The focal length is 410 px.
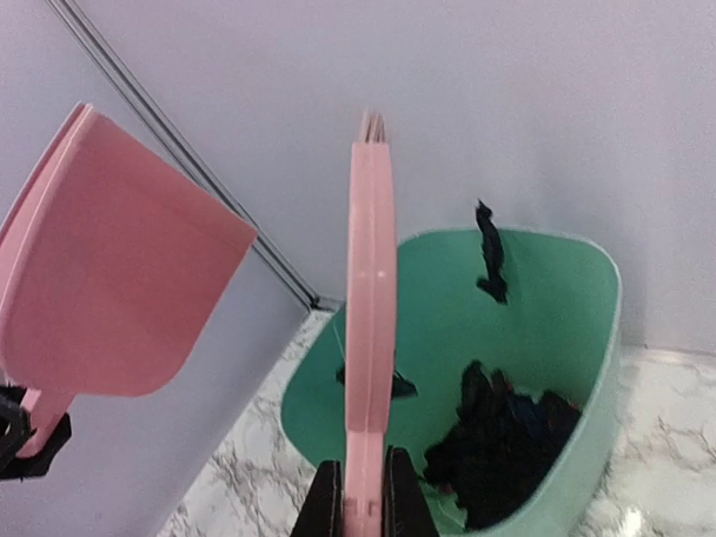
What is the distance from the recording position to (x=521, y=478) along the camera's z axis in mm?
332

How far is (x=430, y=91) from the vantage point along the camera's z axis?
33.3cm

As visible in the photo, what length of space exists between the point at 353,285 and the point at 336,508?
0.046 m

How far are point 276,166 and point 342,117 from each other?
17.7cm

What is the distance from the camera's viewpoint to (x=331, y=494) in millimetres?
75

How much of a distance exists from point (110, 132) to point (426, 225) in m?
0.394

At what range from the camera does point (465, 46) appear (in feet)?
0.918

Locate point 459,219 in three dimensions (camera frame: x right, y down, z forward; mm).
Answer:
(113, -54, 438)

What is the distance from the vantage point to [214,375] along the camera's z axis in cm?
73.6

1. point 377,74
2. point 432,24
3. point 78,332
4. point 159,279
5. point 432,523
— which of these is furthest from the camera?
point 377,74

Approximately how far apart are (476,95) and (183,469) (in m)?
0.770

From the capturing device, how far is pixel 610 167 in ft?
0.931

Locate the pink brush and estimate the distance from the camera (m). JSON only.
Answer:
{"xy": [370, 297], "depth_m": 0.078}

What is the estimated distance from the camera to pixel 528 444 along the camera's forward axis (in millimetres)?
364

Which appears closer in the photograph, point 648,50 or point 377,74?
point 648,50

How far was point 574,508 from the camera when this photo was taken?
0.785 feet

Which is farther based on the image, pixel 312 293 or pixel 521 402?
pixel 312 293

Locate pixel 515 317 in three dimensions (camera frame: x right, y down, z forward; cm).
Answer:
(14.4, 4.4, 35.2)
